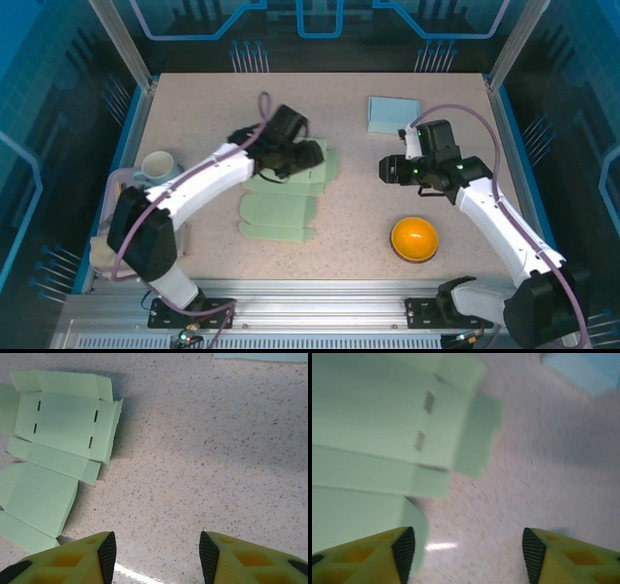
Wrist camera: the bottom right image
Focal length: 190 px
Measured along the approach axis, the fingertips are short of the paper box at column 384, row 425 by one hundred thirty-five millimetres.
The horizontal and vertical correction to target the paper box at column 384, row 425 is ninety-four millimetres left and twenty-two millimetres up.
